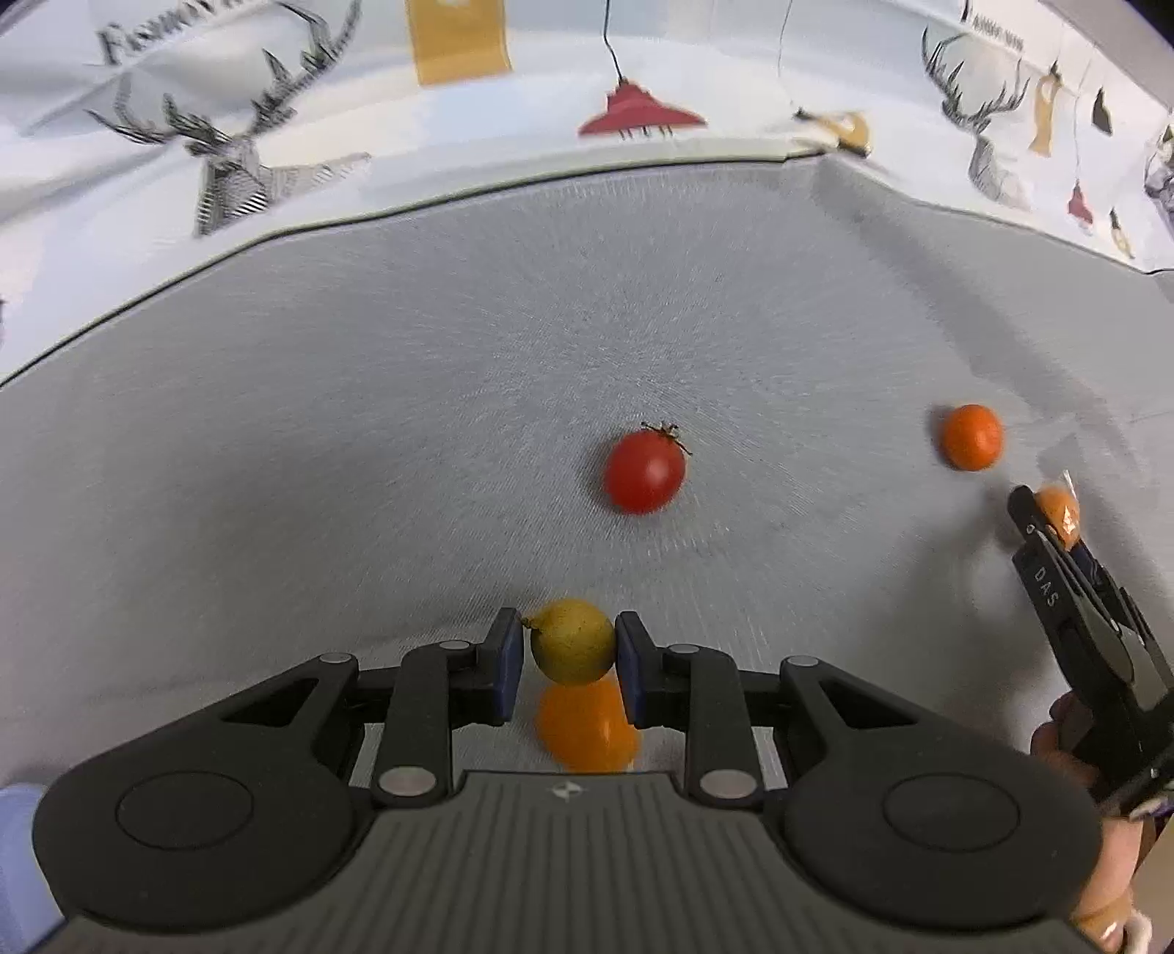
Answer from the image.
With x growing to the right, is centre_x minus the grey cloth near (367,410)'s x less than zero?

no

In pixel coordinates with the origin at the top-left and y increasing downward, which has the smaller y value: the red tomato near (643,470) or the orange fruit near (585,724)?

the red tomato

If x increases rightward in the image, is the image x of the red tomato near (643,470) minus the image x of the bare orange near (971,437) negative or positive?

negative

